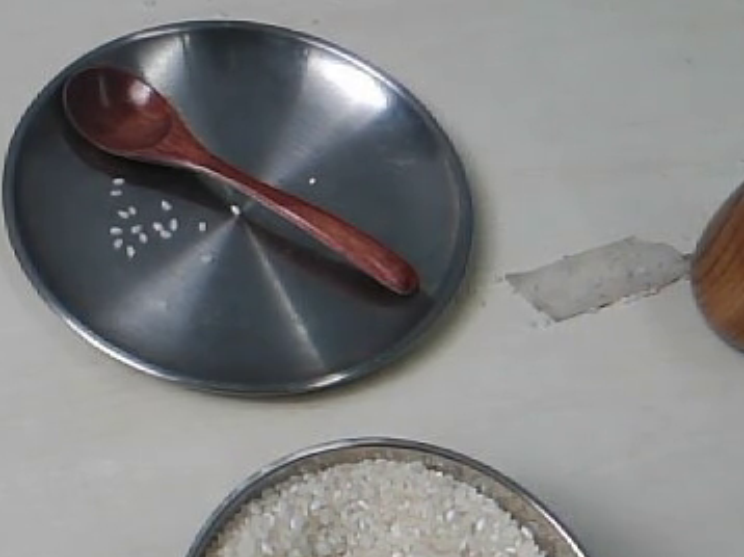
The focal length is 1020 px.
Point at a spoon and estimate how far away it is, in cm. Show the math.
Position in the image: (117, 111)
Opposite edges: (67, 81), (414, 290)
Span in pixels = sqrt((414 - 67)^2 + (290 - 81)^2) = 405 px
Physical span: about 17.9 cm
Depth = focal length * physical span / span in pixels = 1020 * 17.9 / 405 = 45.1 cm
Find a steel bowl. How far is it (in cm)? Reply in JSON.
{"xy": [514, 499], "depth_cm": 33.3}
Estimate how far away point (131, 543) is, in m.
0.37
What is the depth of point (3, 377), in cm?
39.8
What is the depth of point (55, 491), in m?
0.38
